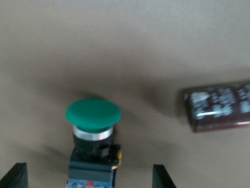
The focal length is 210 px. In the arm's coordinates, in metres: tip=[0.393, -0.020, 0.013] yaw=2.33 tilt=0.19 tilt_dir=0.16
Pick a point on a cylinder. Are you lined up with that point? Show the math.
Cylinder: pixel (234, 105)
Spot straight below the gripper: (92, 169)
Offset right in the picture ≈ 0.090 m
Offset up in the picture ≈ 0.058 m
Picture right, in the arm's axes = (cos(yaw), sin(yaw)) = (cos(2.33), sin(2.33)) = (-0.688, 0.725)
Picture up, in the arm's axes = (-sin(yaw), cos(yaw)) = (-0.725, -0.688)
Move = offset right * picture right + offset up * picture up = 0.090 * (-0.688, 0.725) + 0.058 * (-0.725, -0.688) = (-0.104, 0.025) m
New position = tip + move = (0.393, -0.020) + (-0.104, 0.025) = (0.289, 0.005) m
Distance to move = sqrt((-0.104)^2 + 0.025^2) = 0.107 m
Lined up (within 0.02 m)? 0.107 >= 0.02, so no
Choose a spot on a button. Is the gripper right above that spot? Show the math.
Button: pixel (93, 149)
Spot straight below the gripper: (92, 169)
Offset right in the picture ≈ 0.003 m
Offset up in the picture ≈ 0.023 m
Picture right, in the arm's axes = (cos(yaw), sin(yaw)) = (cos(2.33), sin(2.33)) = (-0.688, 0.725)
Picture up, in the arm's axes = (-sin(yaw), cos(yaw)) = (-0.725, -0.688)
Move = offset right * picture right + offset up * picture up = 0.003 * (-0.688, 0.725) + 0.023 * (-0.725, -0.688) = (-0.019, -0.014) m
New position = tip + move = (0.393, -0.020) + (-0.019, -0.014) = (0.374, -0.034) m
Distance to move = sqrt((-0.019)^2 + (-0.014)^2) = 0.024 m
Lined up (within 0.02 m)? 0.024 >= 0.02, so no
